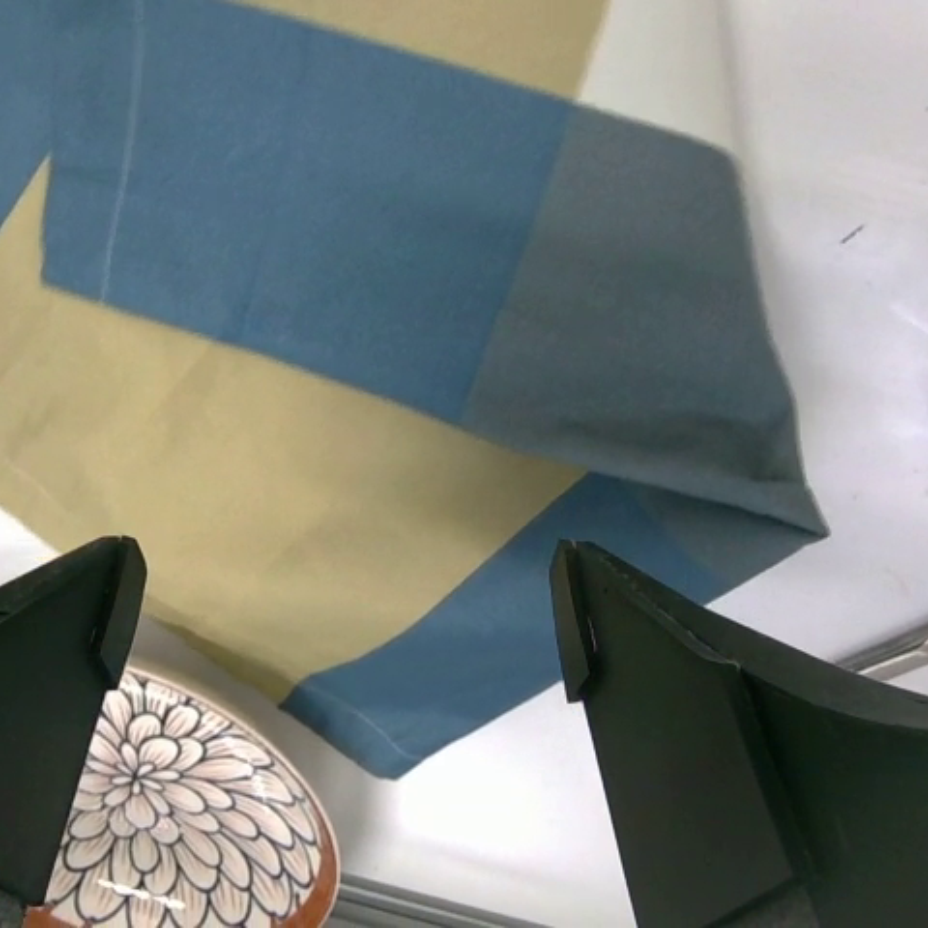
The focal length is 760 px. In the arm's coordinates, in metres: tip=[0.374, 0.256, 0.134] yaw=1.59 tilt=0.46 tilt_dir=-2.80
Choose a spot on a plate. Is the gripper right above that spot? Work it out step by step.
Plate: pixel (194, 822)
Where the gripper would land: (408, 379)
Error right in the picture ~ -0.100 m
Error up in the picture ~ -0.231 m
Picture right, in the arm's axes = (cos(yaw), sin(yaw)) = (cos(1.59), sin(1.59)) = (-0.019, 1.000)
Picture up, in the arm's axes = (-sin(yaw), cos(yaw)) = (-1.000, -0.019)
Move = error right * picture right + error up * picture up = -0.100 * (-0.019, 1.000) + (-0.231) * (-1.000, -0.019) = (0.233, -0.096) m
Target = tip + move = (0.374, 0.256) + (0.233, -0.096) = (0.607, 0.160) m
Distance to move = sqrt(0.233**2 + (-0.096)**2) = 0.252 m
Lined up (within 0.02 m)? 0.252 >= 0.02, so no
